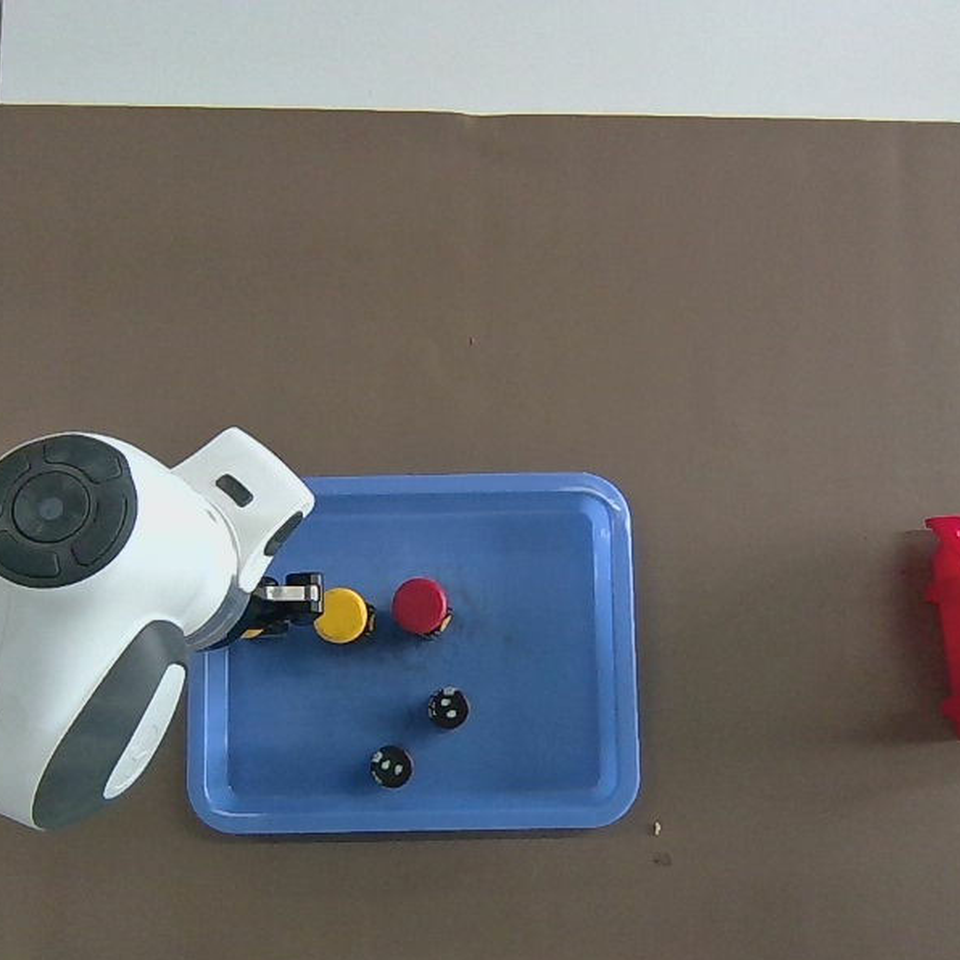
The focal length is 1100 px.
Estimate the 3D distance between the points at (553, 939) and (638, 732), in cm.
16.9
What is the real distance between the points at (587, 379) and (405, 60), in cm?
30.9
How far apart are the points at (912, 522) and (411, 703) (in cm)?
41.1
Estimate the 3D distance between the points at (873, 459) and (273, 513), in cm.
51.3
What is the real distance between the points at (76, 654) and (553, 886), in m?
0.476
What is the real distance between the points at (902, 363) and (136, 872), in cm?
71.8
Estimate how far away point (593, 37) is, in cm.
91.3
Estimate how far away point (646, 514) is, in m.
0.866
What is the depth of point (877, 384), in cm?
87.7
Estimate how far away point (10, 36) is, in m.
0.912
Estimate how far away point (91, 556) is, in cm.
45.3
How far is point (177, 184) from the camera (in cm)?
88.8
